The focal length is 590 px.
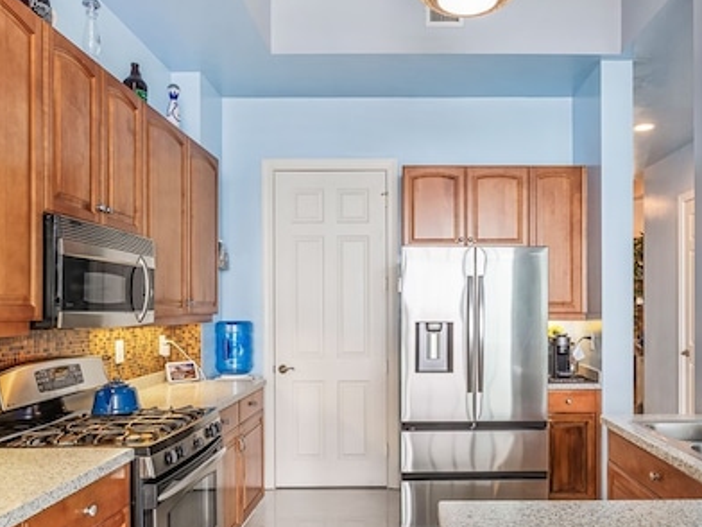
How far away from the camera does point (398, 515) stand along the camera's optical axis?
11.5ft

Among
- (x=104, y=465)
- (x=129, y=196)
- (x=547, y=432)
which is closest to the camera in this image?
(x=104, y=465)

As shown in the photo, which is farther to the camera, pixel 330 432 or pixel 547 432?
pixel 330 432

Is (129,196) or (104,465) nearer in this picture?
(104,465)

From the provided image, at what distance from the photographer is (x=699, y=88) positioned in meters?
2.31

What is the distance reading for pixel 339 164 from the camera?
419 cm

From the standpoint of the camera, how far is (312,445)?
4080mm

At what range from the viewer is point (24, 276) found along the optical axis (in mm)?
1905

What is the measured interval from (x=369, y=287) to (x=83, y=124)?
223cm

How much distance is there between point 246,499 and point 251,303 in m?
1.37

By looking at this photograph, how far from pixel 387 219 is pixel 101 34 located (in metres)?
1.98

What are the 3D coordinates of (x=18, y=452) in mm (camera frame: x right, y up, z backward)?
(-1023, -591, -1894)

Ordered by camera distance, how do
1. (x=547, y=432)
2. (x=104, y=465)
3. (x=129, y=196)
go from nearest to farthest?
(x=104, y=465), (x=129, y=196), (x=547, y=432)

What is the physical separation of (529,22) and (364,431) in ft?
9.21

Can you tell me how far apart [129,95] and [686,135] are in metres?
4.19

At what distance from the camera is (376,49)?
3488 millimetres

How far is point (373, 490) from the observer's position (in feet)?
13.1

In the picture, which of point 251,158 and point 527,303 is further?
point 251,158

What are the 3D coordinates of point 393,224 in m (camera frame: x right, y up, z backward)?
(0.30, 0.26, -4.12)

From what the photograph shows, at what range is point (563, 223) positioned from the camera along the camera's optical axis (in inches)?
147

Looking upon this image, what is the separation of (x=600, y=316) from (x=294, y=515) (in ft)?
7.40

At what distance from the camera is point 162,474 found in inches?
79.5

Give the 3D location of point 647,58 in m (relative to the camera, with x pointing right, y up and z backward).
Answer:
(1.73, 1.19, -3.35)
